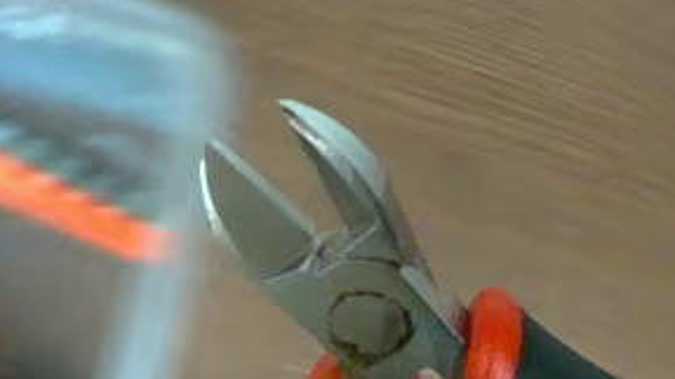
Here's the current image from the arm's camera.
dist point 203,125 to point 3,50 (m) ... 0.077
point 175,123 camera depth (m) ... 0.290
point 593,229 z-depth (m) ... 0.303
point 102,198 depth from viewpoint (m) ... 0.283
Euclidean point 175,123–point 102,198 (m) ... 0.038
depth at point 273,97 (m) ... 0.297
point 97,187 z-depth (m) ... 0.283
